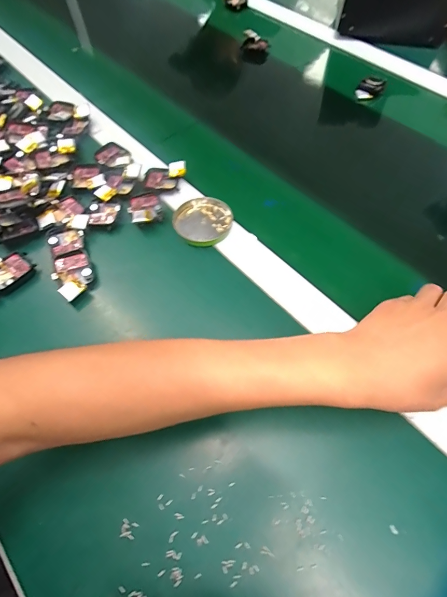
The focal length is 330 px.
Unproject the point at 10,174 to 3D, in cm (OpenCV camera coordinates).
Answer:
(-25.1, -14.6, 39.1)

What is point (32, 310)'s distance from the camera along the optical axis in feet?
1.227

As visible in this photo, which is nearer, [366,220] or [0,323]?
[0,323]

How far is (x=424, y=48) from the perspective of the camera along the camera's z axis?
569 mm

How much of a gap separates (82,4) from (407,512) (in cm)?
171.4

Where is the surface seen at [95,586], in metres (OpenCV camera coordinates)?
(-0.090, 0.202, 0.231)

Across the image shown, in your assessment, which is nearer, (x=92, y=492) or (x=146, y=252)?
(x=92, y=492)

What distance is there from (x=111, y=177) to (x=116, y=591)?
397mm

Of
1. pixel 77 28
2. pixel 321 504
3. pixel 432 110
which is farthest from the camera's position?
pixel 77 28

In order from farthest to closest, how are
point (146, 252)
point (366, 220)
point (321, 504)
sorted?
point (366, 220) > point (146, 252) > point (321, 504)

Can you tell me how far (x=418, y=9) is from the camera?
1.745ft

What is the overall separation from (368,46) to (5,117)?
1.946 feet

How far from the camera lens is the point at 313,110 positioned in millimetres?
701

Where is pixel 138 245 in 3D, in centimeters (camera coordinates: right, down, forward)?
(-9.3, -5.8, 36.1)

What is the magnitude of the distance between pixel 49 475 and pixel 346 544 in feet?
0.771

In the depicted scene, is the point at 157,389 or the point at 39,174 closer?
the point at 157,389

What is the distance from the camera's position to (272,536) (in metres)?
0.241

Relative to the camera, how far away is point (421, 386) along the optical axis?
8.96 inches

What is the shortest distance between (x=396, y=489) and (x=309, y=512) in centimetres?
7.0

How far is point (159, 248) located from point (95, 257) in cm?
7.2

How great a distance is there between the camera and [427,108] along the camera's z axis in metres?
0.646

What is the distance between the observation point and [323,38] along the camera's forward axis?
1.982ft

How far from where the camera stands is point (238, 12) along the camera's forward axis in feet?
2.159
